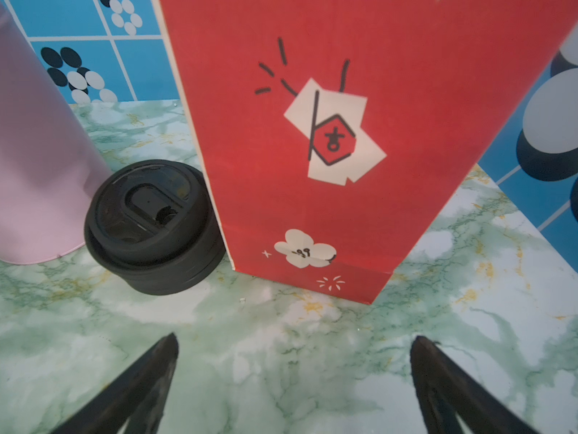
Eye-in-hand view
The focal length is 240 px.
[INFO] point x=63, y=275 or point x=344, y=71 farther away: point x=63, y=275
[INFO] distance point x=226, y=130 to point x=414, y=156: 7.4 centimeters
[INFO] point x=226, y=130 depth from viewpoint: 9.9 centimeters
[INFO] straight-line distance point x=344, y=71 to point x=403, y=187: 5.2 centimeters
